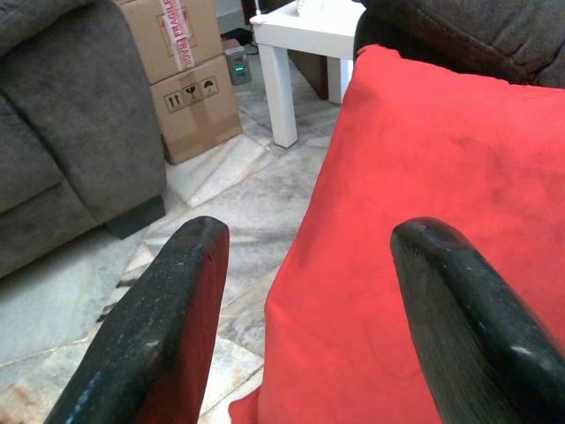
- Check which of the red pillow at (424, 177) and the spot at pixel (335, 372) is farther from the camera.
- the spot at pixel (335, 372)
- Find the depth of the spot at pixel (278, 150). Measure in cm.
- 95.3 cm
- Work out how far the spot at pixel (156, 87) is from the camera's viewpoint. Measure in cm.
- 82.9 cm
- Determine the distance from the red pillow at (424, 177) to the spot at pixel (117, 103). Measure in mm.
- 562 mm
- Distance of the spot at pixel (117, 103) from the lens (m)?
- 0.625 m
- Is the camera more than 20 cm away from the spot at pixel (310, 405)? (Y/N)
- Y
